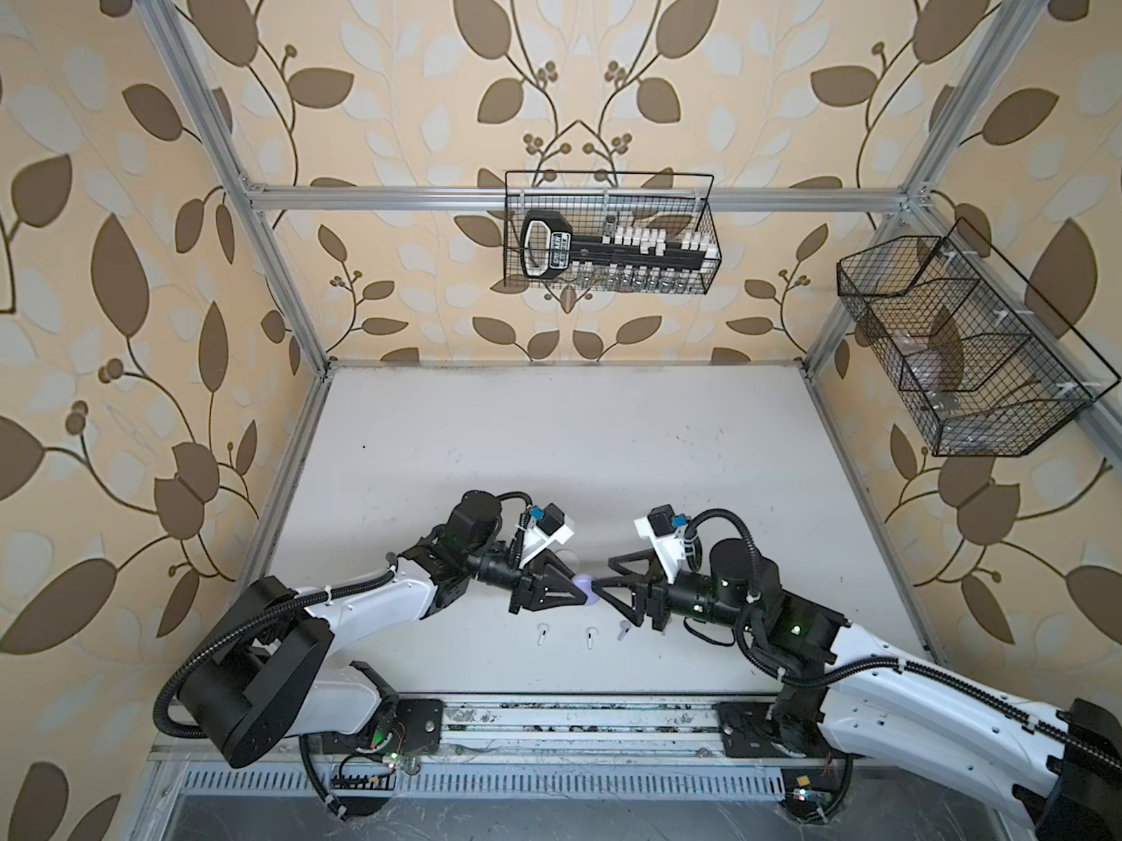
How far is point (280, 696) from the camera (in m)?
0.423
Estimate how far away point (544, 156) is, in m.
0.891
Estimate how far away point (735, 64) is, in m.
0.786
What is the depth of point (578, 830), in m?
0.686
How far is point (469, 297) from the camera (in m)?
1.113
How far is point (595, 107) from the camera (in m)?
0.831
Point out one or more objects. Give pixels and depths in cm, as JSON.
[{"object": "black tool with white pieces", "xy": [550, 246], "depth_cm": 84.7}]
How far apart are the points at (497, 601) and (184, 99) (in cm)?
89.5
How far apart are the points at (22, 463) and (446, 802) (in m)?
0.660
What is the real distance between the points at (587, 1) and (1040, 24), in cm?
62.6
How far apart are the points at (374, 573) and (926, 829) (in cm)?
79.2
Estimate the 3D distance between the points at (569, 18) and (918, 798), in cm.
119.0
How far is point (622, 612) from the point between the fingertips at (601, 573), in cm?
6.9
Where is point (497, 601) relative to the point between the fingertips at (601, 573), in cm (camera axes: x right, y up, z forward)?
-14.4, -3.1, -2.4
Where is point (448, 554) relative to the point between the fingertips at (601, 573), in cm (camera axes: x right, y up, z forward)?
-20.8, 3.7, -3.9
